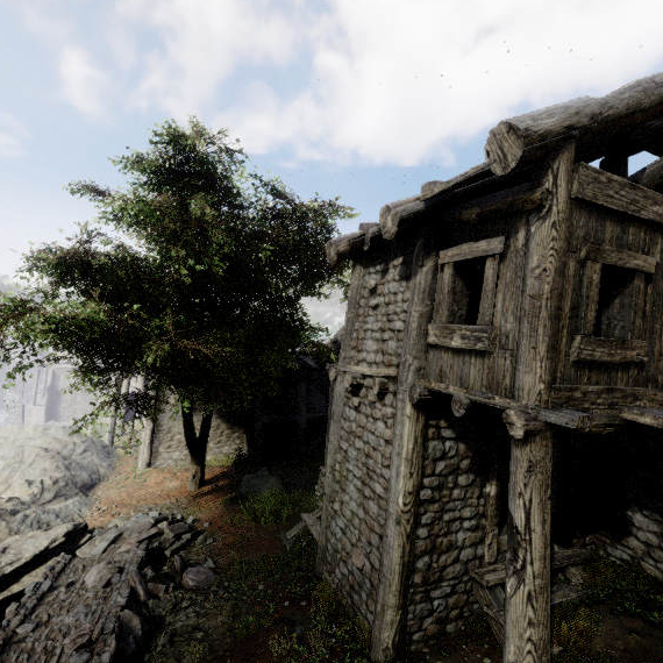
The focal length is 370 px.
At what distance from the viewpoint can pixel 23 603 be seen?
746 centimetres

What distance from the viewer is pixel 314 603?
7572 millimetres

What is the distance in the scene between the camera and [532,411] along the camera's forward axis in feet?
13.4

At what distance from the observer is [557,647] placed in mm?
5711

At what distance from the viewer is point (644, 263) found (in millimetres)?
4833

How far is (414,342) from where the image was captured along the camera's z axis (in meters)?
6.21

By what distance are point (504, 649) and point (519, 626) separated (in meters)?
0.42

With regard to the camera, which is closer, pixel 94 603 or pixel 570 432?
pixel 570 432

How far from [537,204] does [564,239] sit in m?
0.53

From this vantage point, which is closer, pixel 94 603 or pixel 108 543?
pixel 94 603

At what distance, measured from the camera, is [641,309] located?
4885 mm

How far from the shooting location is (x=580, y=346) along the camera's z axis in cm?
443

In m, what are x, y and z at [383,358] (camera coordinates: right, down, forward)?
(1.01, 0.53, 7.21)

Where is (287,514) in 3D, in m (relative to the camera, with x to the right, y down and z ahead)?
(-1.38, 5.86, 11.95)

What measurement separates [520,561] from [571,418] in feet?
5.59

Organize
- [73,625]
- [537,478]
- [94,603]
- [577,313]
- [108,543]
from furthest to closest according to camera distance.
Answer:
1. [108,543]
2. [94,603]
3. [73,625]
4. [577,313]
5. [537,478]

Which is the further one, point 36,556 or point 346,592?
point 36,556

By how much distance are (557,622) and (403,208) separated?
725cm

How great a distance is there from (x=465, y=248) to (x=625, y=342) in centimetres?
239

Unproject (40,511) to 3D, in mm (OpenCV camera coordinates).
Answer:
(-9674, 5979, 12599)

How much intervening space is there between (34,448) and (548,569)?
20964mm

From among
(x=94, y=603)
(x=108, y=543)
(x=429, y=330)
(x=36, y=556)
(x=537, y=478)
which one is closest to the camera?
(x=537, y=478)

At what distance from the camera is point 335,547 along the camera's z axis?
7.96m
